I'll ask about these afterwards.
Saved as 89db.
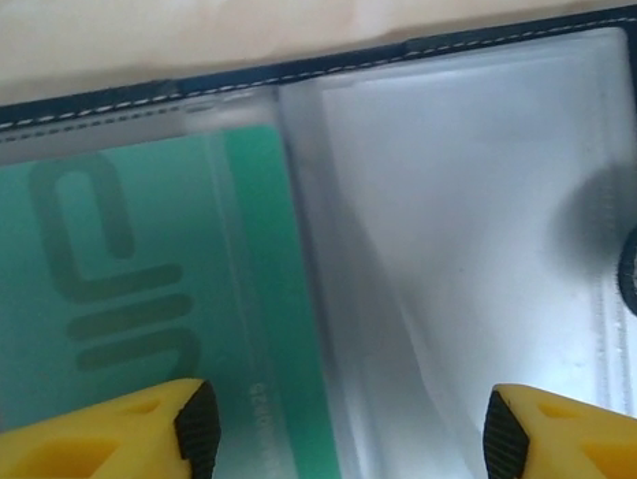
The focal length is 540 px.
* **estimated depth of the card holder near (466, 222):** 11.3 cm
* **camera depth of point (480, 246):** 11.4 cm
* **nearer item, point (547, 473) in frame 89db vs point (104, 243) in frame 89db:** point (547, 473) in frame 89db
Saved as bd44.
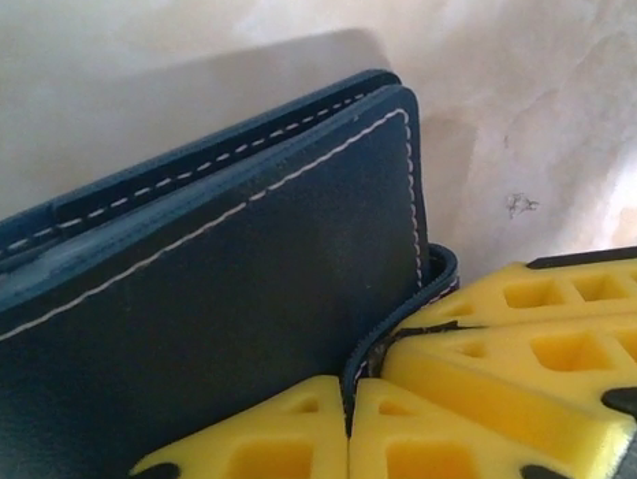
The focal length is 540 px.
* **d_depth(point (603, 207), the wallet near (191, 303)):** 10.6 cm
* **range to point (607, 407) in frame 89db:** 12.2 cm
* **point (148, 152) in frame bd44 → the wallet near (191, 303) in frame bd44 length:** 2.1 cm
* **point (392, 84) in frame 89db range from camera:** 10.5 cm
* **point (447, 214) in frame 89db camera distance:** 11.2 cm
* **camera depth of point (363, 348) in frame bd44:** 9.5 cm
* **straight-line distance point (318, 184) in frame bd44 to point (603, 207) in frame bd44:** 13.8 cm
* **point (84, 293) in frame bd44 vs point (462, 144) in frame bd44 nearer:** point (84, 293) in frame bd44
